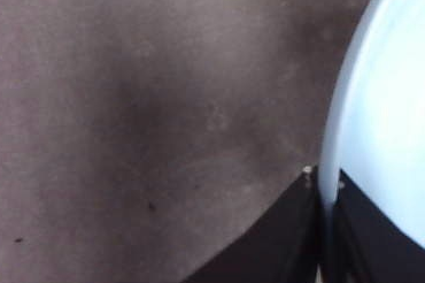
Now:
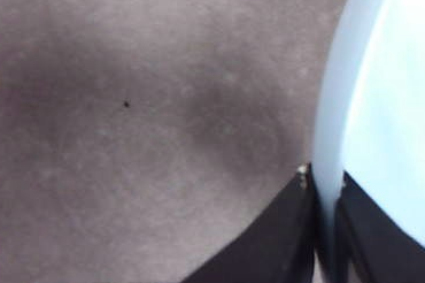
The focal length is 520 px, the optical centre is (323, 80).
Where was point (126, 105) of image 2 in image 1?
hidden
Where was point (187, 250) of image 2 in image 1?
hidden
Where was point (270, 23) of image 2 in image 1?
out of view
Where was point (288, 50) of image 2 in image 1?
out of view
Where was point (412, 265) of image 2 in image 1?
on the gripper
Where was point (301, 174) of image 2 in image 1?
on the gripper
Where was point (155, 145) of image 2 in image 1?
hidden
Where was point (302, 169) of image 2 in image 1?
on the gripper
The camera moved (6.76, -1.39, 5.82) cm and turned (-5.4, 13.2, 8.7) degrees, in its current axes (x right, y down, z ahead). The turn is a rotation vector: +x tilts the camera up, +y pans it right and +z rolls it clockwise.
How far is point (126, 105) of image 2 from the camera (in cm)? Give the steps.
Same point in image 1: hidden, so can't triangulate
Depth by eye: about 31.3 cm
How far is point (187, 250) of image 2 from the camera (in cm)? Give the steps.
Same point in image 1: hidden, so can't triangulate
Depth by eye: about 29.3 cm
